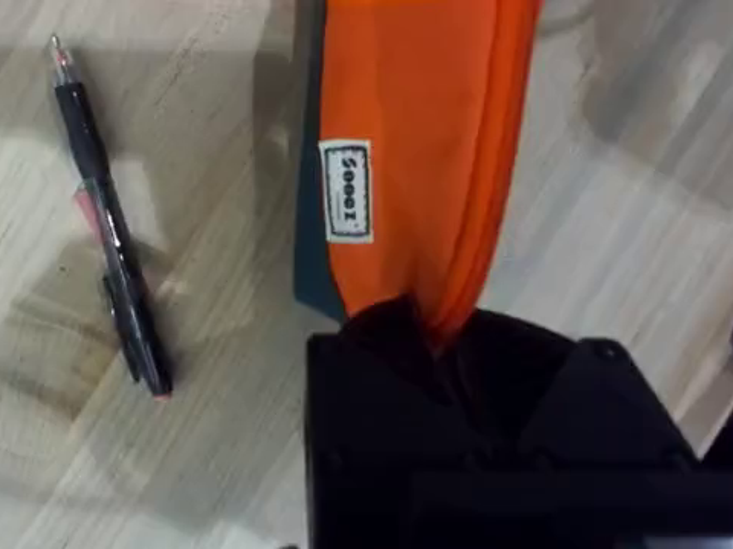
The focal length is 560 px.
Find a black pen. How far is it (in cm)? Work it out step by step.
Location: (125, 288)
Edges: (52, 35), (157, 399)
Apparent size = √((157 - 52)² + (399 - 35)²) = 379 px
Physical size ≈ 14.8 cm
Depth = focal length · physical size / apparent size = 560 · 14.8 / 379 = 21.9 cm
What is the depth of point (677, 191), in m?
0.317
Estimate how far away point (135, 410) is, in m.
0.242
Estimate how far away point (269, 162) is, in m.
0.241
